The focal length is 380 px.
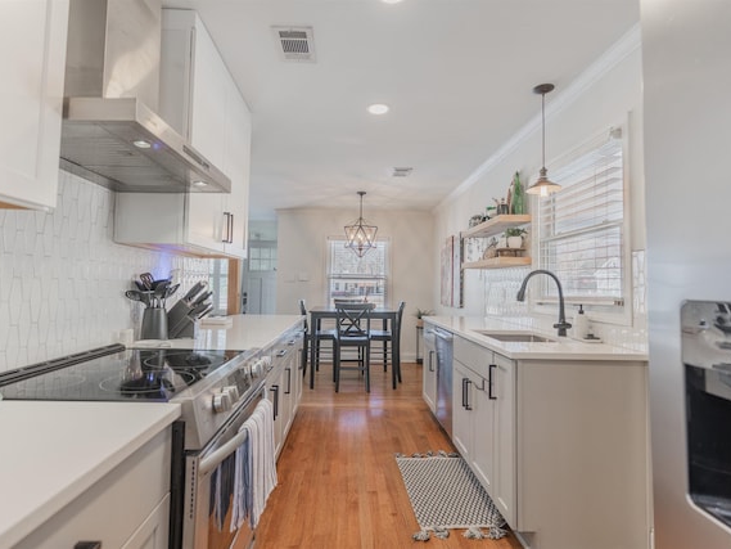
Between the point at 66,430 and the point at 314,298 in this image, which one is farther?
the point at 314,298

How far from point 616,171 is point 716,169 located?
171 centimetres

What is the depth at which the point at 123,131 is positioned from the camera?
1.14 m

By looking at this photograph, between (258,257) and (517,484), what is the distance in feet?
22.7

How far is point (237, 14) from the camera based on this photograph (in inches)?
70.3

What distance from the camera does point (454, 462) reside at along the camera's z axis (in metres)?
2.59

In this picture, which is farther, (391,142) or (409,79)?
(391,142)

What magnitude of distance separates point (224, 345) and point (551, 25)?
215cm

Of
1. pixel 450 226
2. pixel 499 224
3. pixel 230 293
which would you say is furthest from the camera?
pixel 450 226

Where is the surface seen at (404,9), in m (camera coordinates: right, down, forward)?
(0.17, -1.20, 1.74)

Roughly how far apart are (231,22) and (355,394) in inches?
137

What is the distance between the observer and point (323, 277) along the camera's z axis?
20.1 feet

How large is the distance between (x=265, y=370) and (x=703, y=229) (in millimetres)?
1540

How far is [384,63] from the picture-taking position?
7.09ft

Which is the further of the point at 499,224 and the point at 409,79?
the point at 499,224

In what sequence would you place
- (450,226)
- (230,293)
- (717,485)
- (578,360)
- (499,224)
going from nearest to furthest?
(717,485) < (578,360) < (499,224) < (230,293) < (450,226)

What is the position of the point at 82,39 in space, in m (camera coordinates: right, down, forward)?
(-0.94, -0.78, 1.25)

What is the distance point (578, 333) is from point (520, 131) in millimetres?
1706

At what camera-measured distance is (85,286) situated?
1.55 metres

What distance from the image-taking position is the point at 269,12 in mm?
1772

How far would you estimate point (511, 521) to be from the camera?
5.50 ft

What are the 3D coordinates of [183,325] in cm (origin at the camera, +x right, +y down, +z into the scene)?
(-96, 27, 199)

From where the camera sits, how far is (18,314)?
1.21 meters
